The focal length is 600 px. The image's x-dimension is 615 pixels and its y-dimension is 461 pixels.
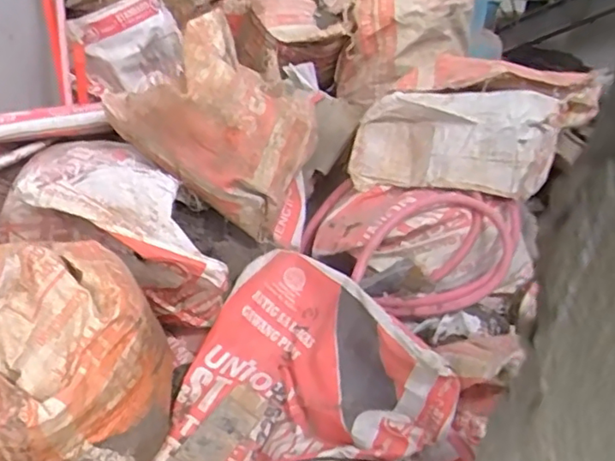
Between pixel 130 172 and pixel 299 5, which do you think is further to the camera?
pixel 299 5

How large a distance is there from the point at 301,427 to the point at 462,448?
0.208 m

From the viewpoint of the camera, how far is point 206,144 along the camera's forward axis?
90.9cm

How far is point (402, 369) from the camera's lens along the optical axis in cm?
76.7

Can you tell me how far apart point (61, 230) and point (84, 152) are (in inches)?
6.70

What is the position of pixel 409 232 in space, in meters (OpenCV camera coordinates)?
(0.166, 0.003, 0.968)

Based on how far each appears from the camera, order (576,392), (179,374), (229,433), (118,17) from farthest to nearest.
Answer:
(118,17) → (179,374) → (229,433) → (576,392)

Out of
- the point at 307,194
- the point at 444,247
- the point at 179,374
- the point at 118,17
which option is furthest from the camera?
the point at 118,17

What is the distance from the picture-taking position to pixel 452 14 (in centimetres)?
126.6

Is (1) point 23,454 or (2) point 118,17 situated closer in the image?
(1) point 23,454

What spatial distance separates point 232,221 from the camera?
0.980 m

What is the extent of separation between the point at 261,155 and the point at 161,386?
1.220 feet

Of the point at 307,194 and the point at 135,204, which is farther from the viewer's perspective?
the point at 307,194

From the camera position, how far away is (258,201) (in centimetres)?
93.3

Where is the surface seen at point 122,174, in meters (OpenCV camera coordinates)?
(-0.289, -0.088, 0.934)

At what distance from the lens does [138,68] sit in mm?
1342

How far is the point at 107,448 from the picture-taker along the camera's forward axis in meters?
0.689

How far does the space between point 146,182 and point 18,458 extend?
1.478 ft

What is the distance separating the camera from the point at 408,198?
1.017 meters

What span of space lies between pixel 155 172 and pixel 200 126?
0.123 m

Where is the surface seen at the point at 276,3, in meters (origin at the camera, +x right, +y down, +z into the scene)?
(-0.076, -0.548, 1.443)

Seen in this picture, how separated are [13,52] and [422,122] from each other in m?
0.871

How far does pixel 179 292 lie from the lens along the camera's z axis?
0.894m
